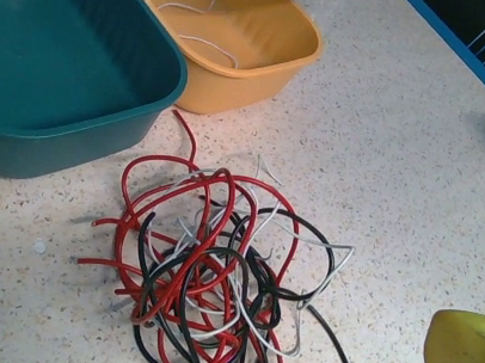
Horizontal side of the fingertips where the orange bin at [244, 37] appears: right
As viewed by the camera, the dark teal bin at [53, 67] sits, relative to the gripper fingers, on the left.
